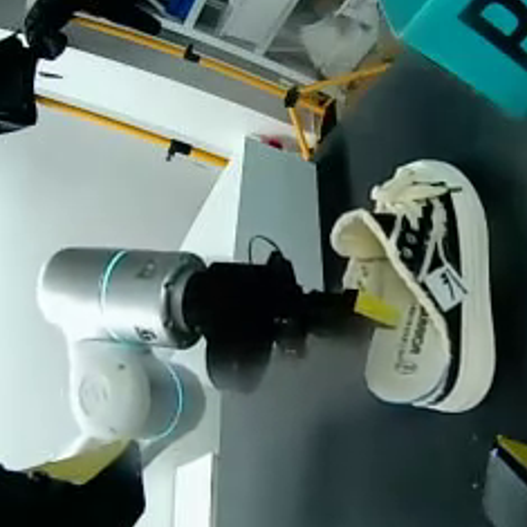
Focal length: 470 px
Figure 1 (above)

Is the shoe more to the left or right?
right
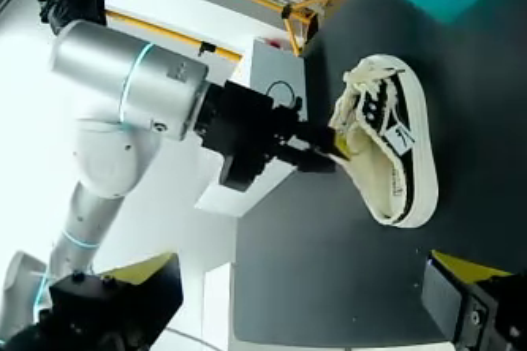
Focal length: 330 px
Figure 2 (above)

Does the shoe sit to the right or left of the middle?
right
